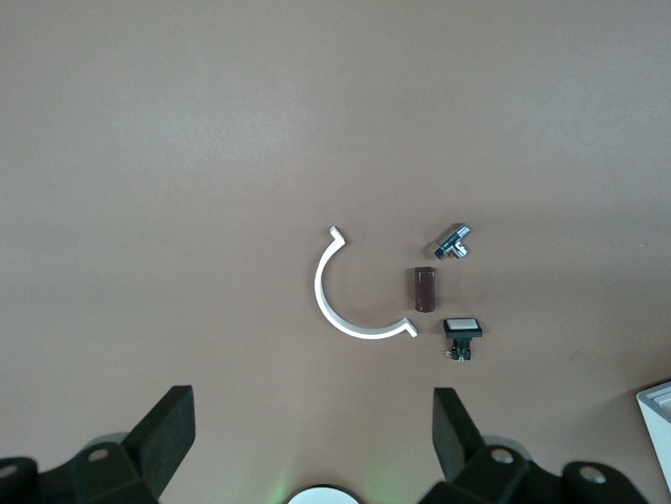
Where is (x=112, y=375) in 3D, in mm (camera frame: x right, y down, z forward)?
(-376, 197, 670)

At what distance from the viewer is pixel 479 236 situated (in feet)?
1.91

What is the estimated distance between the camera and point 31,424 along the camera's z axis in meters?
0.70

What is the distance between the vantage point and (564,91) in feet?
1.75

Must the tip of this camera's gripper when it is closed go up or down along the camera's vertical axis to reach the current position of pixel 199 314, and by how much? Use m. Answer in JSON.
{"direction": "down", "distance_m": 0.029}

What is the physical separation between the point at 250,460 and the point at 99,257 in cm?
41.5

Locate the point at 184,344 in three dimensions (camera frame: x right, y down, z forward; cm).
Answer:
(-24.8, 14.2, 65.0)

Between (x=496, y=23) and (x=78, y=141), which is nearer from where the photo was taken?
(x=496, y=23)

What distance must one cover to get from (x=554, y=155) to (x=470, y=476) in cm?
55.8

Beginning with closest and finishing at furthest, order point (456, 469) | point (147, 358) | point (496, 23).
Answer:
1. point (456, 469)
2. point (496, 23)
3. point (147, 358)

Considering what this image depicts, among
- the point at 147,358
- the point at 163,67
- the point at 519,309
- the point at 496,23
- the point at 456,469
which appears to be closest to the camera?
the point at 456,469

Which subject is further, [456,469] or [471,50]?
[471,50]

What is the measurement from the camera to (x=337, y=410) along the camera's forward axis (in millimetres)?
658

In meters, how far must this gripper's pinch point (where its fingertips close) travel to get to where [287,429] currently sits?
0.56

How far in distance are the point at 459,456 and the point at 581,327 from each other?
0.59 meters

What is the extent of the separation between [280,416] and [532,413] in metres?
0.40

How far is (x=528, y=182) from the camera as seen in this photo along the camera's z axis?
0.56 m

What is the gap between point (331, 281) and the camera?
2.004 feet

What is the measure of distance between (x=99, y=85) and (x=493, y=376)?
0.72 metres

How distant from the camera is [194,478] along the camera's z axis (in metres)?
0.71

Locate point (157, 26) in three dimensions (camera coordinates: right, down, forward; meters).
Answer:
(-0.246, -0.311, 0.546)

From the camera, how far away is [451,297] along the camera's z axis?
60.4cm

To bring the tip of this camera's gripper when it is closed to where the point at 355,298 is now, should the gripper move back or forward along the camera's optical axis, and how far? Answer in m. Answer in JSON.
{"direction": "forward", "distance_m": 0.450}

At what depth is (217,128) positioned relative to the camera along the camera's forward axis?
57.1 centimetres

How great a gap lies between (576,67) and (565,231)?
21.6cm

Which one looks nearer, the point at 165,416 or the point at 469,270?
the point at 165,416

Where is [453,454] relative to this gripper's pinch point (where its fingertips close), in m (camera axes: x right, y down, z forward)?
(0.046, -0.001, -0.039)
